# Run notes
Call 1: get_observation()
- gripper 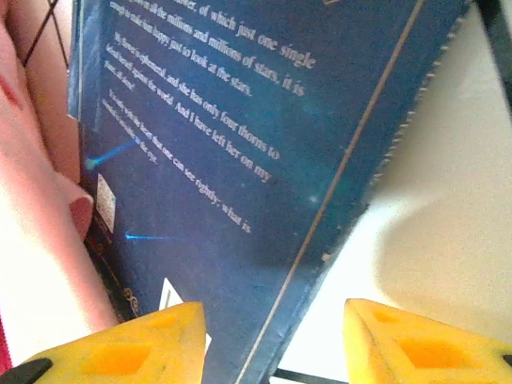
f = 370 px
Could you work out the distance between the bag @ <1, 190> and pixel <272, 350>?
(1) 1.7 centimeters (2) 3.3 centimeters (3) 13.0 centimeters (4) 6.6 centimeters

3

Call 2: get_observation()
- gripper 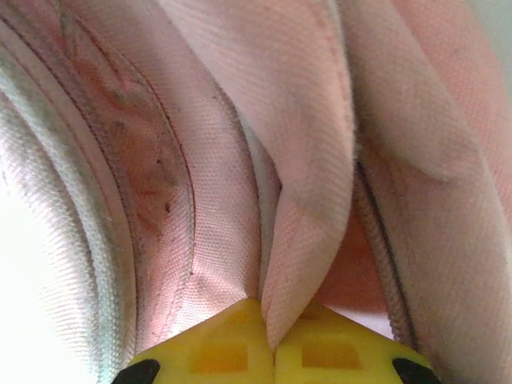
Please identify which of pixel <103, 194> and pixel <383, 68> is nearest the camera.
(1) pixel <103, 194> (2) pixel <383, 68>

2

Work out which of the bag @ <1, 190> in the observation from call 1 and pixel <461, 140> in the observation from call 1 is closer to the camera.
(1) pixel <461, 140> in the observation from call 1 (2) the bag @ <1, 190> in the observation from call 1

1

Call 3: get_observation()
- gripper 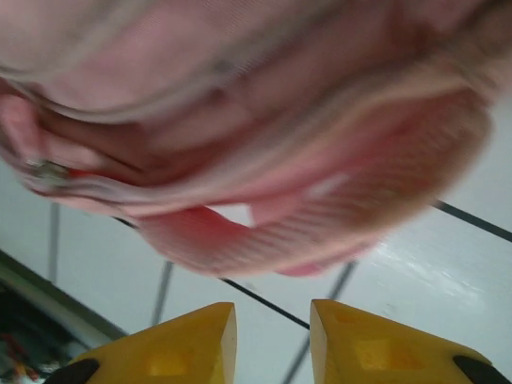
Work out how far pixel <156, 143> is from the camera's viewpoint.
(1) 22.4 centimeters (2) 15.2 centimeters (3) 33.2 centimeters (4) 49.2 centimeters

2

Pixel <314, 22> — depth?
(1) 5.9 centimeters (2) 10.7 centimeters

2

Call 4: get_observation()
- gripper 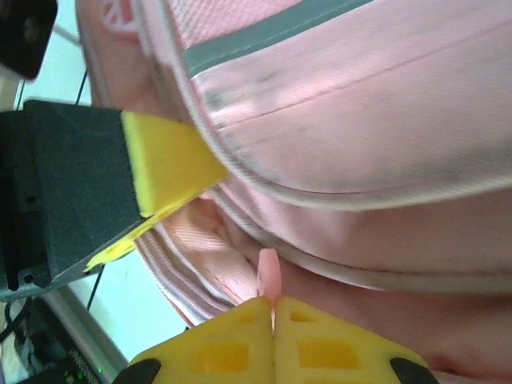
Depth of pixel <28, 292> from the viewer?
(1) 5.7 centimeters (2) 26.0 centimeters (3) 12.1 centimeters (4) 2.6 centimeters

3

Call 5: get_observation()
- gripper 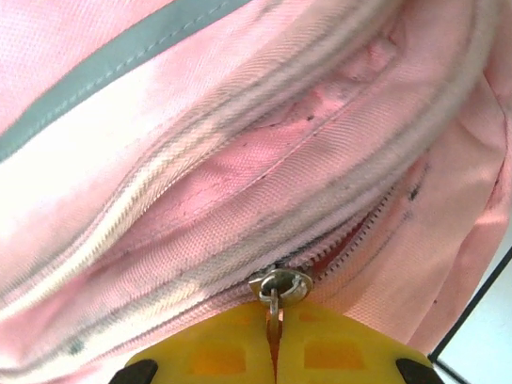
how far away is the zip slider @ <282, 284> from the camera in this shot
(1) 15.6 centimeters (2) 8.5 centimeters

2

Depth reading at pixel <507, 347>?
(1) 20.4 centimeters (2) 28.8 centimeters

1

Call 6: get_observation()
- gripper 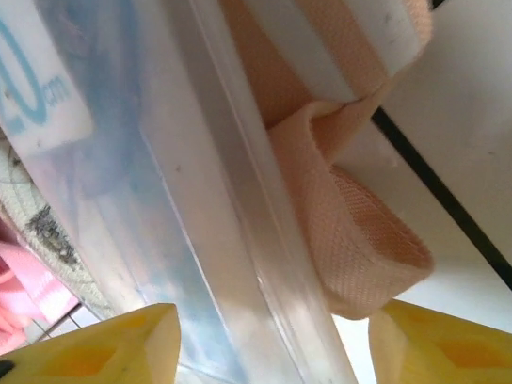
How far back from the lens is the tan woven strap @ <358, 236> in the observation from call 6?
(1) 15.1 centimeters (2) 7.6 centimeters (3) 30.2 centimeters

2

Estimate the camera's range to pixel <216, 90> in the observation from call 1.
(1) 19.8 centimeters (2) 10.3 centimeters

2

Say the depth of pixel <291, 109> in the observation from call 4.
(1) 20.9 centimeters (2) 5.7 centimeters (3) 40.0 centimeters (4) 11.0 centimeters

4

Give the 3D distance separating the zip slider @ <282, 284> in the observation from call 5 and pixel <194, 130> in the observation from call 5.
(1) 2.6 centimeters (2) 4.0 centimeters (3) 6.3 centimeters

2

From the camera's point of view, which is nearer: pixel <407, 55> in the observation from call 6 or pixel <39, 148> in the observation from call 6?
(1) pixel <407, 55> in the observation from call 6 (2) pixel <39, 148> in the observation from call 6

1

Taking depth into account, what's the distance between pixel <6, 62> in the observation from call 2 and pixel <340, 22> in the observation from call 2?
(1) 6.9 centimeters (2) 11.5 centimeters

1

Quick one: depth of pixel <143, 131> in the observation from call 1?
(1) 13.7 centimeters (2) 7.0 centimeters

1

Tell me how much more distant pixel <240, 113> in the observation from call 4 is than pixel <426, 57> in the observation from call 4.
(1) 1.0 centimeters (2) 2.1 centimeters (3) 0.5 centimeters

2

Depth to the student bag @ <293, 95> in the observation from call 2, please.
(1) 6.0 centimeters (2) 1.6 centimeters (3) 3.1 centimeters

1

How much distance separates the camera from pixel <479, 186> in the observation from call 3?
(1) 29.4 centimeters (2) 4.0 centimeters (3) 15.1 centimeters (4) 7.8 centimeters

3

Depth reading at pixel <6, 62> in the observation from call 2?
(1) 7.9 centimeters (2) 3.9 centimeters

1

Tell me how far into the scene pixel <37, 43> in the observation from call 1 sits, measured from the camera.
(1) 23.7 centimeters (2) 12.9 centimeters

1

